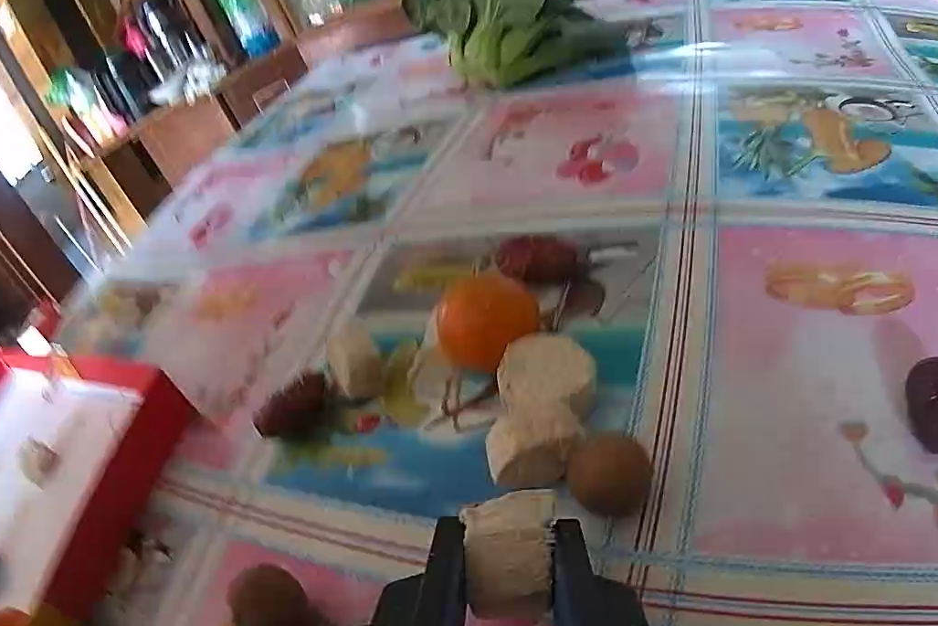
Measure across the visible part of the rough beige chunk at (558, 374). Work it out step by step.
Real size: about 2.7 cm
Edges: (499, 367), (596, 380)
Size in the image = sqrt((596 - 499)^2 + (380 - 367)^2) = 98 px
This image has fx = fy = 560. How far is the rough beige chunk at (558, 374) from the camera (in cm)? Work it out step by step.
Distance from the camera = focal length * real size / size in the image = 560 * 2.7 / 98 = 15.4 cm
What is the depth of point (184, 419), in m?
0.218
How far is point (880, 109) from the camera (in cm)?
22.3
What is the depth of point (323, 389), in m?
0.197
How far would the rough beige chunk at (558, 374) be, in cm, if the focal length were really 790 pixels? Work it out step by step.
Distance from the camera = focal length * real size / size in the image = 790 * 2.7 / 98 = 21.8 cm
